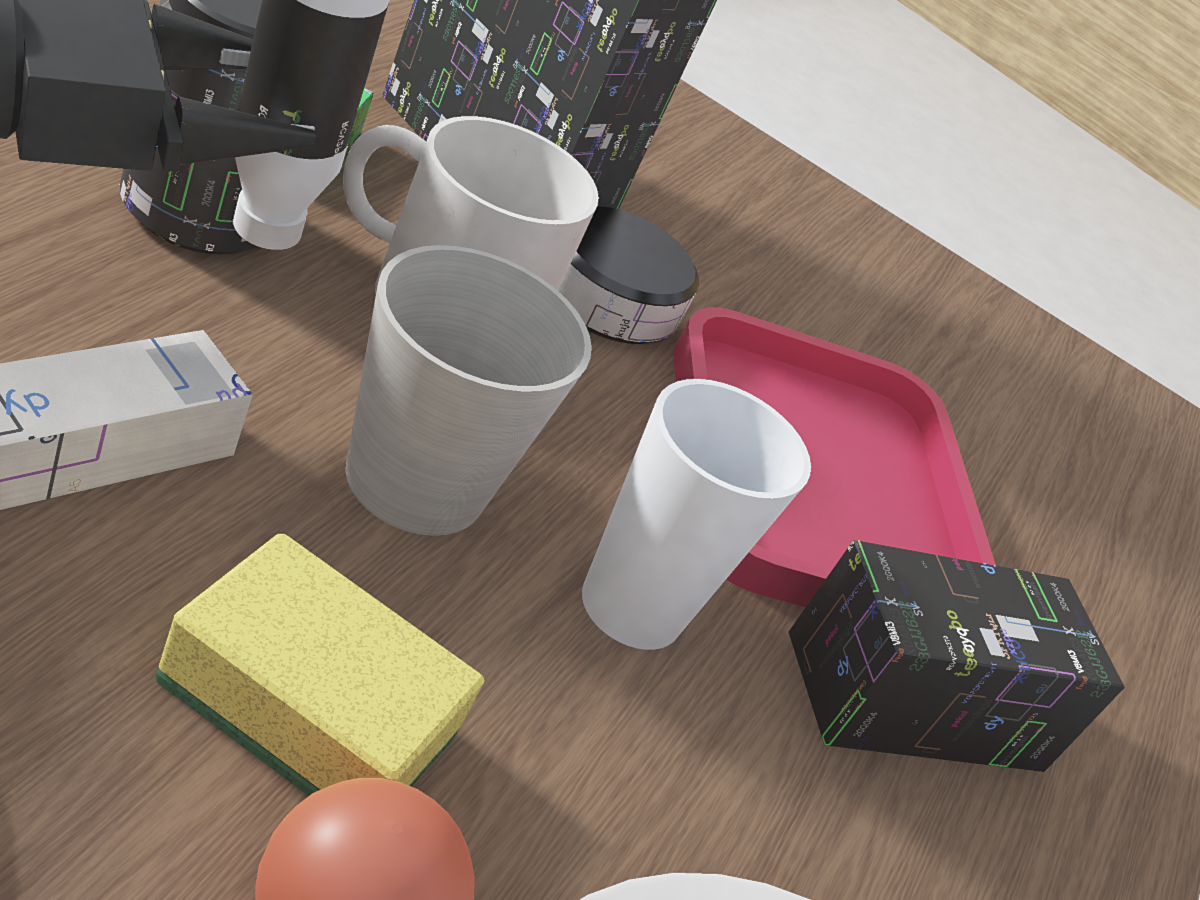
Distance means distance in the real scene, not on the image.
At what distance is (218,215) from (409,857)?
37.0cm

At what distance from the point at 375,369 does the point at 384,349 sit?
0.014 meters

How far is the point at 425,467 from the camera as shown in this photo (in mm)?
593

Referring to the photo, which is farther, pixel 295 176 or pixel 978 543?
pixel 978 543

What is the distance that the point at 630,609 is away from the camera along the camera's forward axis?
2.000 feet

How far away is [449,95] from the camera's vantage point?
0.844 meters

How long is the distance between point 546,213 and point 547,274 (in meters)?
0.061

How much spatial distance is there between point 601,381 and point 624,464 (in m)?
0.062

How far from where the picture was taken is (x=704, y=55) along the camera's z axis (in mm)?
3232

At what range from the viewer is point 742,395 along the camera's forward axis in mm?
605

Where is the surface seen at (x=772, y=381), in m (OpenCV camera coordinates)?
(0.096, -0.038, 0.817)

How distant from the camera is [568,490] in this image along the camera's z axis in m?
0.684

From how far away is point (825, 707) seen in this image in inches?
24.76

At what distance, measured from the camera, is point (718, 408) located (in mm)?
609

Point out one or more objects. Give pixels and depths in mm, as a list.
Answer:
- can [629, 278]: 776 mm
- cup [445, 415]: 570 mm

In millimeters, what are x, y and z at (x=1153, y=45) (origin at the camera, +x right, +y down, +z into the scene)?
(1391, -1016, 3681)

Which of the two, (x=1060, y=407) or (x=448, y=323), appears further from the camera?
(x=1060, y=407)

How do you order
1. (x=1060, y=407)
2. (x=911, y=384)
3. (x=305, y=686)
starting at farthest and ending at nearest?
(x=1060, y=407)
(x=911, y=384)
(x=305, y=686)
